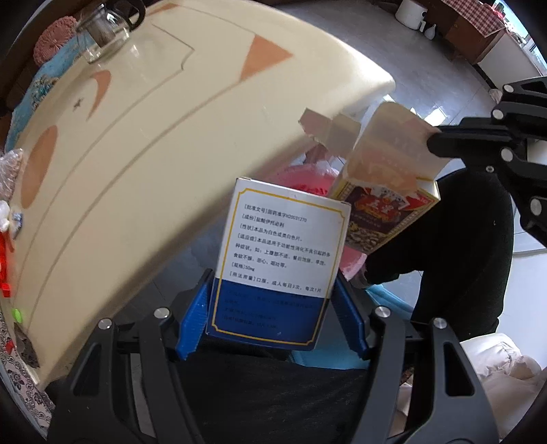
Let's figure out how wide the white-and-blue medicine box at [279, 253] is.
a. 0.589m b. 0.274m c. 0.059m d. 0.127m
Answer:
c
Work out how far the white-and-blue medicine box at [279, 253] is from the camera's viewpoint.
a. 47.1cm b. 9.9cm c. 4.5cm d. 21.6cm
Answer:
b
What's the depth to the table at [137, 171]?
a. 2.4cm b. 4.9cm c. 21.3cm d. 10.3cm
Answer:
c
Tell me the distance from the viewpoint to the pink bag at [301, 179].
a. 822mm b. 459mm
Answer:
b
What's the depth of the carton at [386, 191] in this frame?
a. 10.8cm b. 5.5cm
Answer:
a
